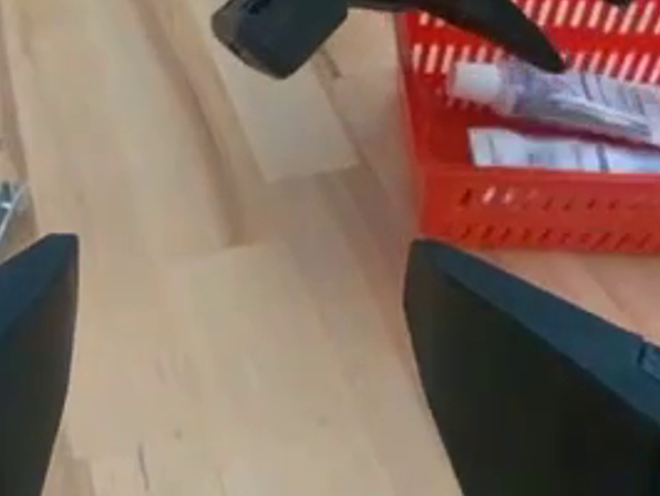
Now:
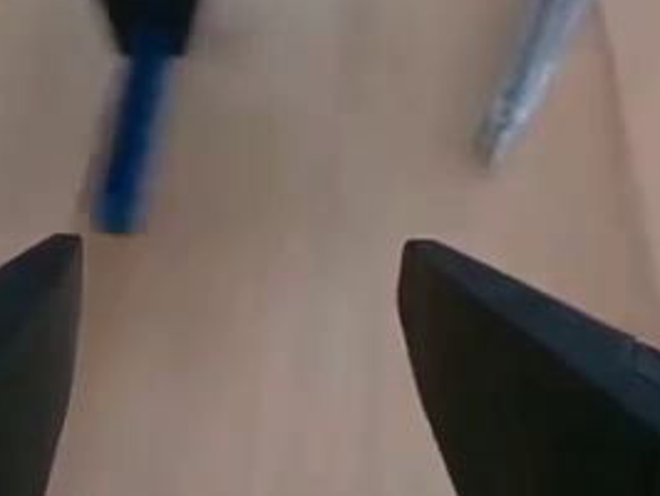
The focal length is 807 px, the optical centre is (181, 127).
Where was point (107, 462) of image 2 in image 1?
out of view
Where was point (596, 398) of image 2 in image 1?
on the gripper
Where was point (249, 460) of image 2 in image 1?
out of view
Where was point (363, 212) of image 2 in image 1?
out of view
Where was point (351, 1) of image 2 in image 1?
out of view
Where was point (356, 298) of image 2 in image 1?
out of view
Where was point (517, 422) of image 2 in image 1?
on the gripper
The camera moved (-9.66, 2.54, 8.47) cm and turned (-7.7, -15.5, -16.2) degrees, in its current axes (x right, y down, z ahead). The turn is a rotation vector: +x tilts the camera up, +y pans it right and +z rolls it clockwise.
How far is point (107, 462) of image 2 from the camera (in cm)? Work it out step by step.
In image 1: out of view, so can't triangulate
Depth ≈ 16.5 cm
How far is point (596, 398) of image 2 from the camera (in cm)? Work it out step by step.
In image 1: it moves with the camera, so can't triangulate
Depth ≈ 6.4 cm
